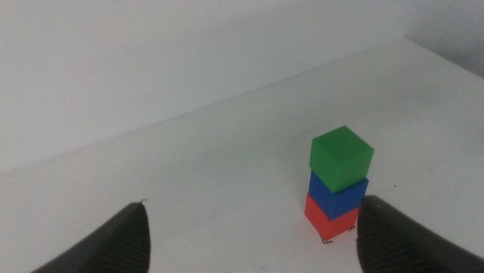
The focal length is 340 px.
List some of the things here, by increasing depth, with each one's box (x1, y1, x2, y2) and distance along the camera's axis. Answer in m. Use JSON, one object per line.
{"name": "green cube", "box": [309, 126, 374, 193], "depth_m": 0.380}
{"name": "blue cube", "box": [309, 171, 369, 220], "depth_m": 0.424}
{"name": "red cube", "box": [305, 194, 359, 241], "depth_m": 0.463}

